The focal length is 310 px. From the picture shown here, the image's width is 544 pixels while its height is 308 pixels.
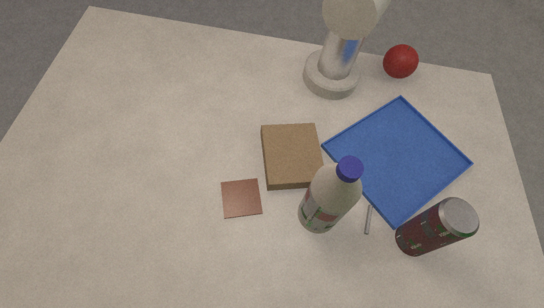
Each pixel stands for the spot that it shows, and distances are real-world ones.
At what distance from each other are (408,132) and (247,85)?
0.335 meters

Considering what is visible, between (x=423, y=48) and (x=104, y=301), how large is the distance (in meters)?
2.294

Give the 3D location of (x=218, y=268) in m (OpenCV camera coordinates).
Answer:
(-0.079, 0.169, 0.462)

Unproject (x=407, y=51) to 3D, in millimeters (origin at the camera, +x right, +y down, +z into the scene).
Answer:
(274, -208, 634)

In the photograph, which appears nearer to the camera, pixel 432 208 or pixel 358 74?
pixel 432 208

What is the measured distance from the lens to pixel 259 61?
0.669 metres

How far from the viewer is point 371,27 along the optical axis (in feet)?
1.559

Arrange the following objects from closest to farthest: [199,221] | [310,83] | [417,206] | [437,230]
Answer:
[437,230], [199,221], [417,206], [310,83]

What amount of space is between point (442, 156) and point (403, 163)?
0.276 feet

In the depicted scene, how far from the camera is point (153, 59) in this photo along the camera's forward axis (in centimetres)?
64.2

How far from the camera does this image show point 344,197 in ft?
1.262

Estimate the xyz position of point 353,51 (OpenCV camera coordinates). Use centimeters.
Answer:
(14.6, -18.3, 55.7)

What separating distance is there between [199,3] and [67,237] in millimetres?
2007

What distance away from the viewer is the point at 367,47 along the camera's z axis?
206.2 centimetres

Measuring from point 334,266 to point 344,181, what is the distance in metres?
0.182

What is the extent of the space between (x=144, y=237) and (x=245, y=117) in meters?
0.272

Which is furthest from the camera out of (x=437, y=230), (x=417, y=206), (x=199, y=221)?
(x=417, y=206)

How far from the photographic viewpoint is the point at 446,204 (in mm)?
400

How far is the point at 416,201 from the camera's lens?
544 millimetres

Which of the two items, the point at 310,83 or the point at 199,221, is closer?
the point at 199,221

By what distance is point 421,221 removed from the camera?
1.431 feet

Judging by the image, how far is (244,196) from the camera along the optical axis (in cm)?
51.6
